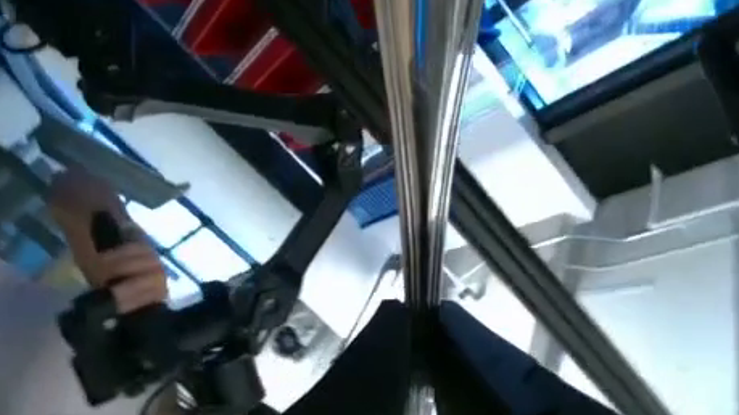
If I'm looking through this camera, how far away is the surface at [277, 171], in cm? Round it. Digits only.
286
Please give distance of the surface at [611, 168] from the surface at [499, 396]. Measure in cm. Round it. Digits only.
368
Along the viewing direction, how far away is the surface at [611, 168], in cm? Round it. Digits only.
339
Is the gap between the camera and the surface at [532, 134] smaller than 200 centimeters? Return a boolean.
False
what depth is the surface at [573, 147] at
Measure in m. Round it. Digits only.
3.39
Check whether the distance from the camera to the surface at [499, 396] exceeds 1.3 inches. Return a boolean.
True
